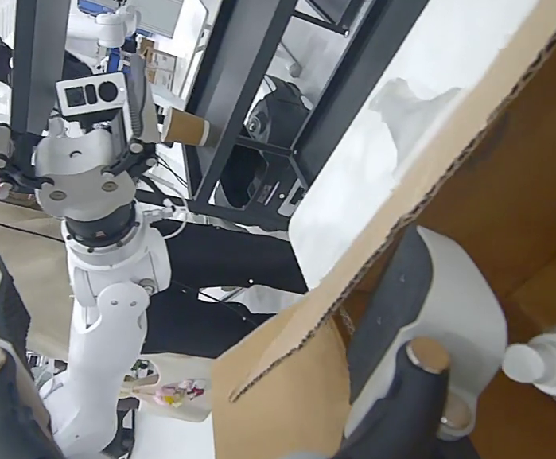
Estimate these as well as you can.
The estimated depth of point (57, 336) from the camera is 71 cm.
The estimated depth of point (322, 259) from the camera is 54 cm.
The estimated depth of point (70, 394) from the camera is 42 cm.
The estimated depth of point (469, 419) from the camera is 8 cm.
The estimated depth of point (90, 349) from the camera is 39 cm.
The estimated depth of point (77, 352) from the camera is 39 cm.
